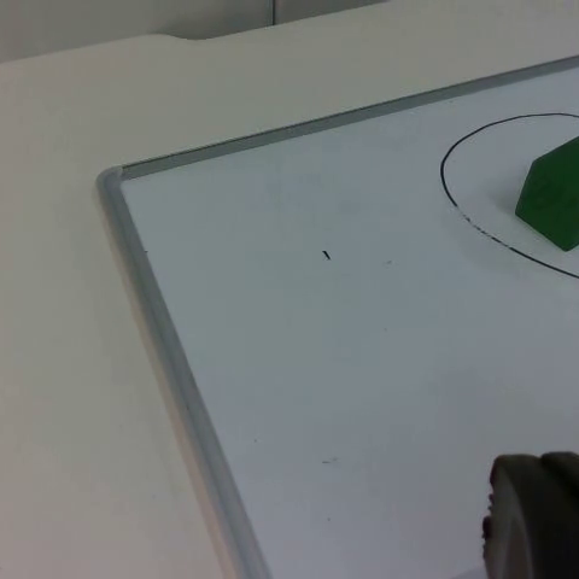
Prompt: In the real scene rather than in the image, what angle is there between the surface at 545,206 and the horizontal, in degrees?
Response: 88 deg.

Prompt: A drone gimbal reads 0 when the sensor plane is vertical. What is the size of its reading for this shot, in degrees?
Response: 48 deg.

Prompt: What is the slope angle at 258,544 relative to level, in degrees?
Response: 1 deg.

